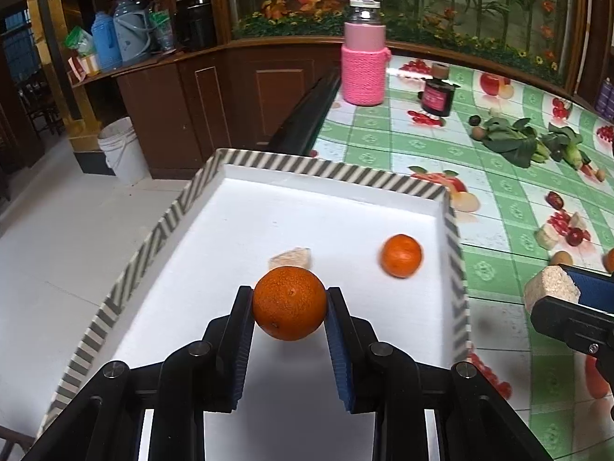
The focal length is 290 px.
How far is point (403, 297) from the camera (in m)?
0.20
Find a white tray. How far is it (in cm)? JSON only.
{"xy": [328, 171], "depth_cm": 25.7}
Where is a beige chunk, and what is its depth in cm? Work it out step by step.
Location: (291, 256)
Opposite edges: (269, 258), (311, 258)
Span in the image = 311 − 269 = 42 px
Real span ≈ 3.0 cm
Distance from the camera = focal length × real span ÷ span in the image = 290 × 3.0 ÷ 42 = 20.7 cm
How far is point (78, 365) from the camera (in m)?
0.13
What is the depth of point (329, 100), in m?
0.46
